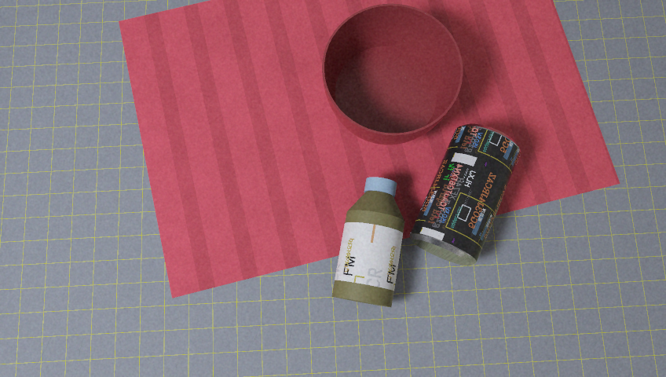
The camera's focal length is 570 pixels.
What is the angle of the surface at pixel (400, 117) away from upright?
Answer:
Approx. 90°
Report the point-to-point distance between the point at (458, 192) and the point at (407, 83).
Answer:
Approx. 0.144 metres
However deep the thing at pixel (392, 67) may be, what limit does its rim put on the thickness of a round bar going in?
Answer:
Approx. 0.127 metres
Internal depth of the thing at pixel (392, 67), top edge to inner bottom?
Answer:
Approx. 0.065 metres
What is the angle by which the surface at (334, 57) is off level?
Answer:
Approx. 80°
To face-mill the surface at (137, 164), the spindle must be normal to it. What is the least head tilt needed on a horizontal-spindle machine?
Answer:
Approx. 90°
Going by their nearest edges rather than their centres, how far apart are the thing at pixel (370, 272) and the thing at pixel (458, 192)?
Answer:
Approx. 0.006 metres
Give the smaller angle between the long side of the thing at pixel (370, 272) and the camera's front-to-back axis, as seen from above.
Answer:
Approx. 10°
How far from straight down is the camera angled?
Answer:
Approx. 12°
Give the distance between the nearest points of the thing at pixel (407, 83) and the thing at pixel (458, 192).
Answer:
Approx. 0.017 metres
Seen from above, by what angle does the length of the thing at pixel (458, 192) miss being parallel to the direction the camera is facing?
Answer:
Approx. 25°
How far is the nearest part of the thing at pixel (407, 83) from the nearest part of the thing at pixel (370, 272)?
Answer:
Approx. 0.035 metres
